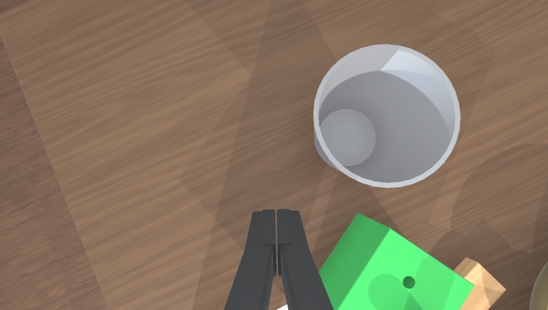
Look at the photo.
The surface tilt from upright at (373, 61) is 8 degrees.
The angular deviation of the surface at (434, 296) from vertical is 90 degrees.
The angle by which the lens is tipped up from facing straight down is 5 degrees.
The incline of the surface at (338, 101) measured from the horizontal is 82 degrees.
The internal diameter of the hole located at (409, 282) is 0.8 cm.
